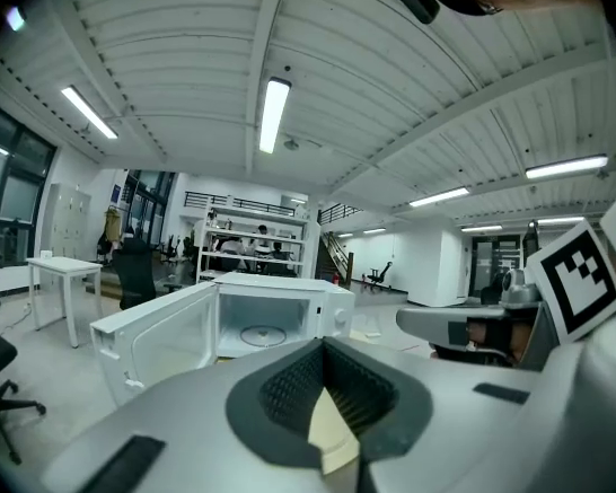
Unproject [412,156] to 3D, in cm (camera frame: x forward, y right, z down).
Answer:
(228.4, 165.4, -148.8)

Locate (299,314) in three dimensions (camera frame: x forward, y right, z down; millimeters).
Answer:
(652, -36, 271)

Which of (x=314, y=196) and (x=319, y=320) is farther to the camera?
(x=314, y=196)

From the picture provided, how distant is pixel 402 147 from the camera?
1.953 metres

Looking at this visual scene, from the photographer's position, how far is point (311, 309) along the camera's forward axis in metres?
0.521

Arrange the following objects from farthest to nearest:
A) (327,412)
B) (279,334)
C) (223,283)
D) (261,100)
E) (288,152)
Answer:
(288,152) > (261,100) > (279,334) > (223,283) > (327,412)

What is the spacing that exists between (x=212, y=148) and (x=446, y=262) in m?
6.347

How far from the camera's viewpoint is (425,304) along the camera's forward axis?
416.4cm

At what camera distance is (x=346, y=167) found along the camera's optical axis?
3.030 metres

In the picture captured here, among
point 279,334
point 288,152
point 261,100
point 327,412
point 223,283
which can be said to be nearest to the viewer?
point 327,412

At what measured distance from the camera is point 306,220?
11.150ft

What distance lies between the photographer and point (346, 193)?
4144 mm

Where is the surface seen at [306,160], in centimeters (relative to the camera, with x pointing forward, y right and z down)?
(300.6, -4.8, -160.5)

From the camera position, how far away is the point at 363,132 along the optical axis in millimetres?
2067

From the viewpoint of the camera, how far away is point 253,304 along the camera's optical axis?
27.66 inches

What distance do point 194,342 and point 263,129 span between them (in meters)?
2.165

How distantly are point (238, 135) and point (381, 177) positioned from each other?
106.86 inches

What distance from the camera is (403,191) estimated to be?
137.27 inches

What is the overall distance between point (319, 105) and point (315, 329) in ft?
7.585

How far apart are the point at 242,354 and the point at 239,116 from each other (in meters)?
2.714

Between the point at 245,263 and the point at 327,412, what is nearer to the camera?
the point at 327,412

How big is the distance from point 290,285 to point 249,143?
256.6 cm

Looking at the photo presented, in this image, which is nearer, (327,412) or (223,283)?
(327,412)
